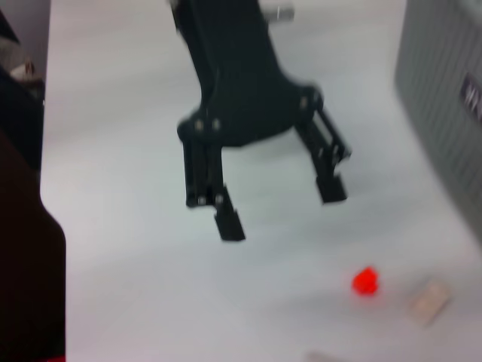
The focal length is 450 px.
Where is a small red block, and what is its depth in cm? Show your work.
Location: (365, 282)
Opposite edges: (365, 268), (365, 295)
Span in pixels = 295 − 268 = 27 px
Physical span ≈ 1.9 cm
Depth = focal length × physical span / span in pixels = 450 × 1.9 / 27 = 31.7 cm
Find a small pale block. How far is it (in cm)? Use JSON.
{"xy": [429, 303], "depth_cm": 33.3}
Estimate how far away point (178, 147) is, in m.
0.450
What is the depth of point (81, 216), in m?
0.412
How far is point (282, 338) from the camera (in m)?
0.332
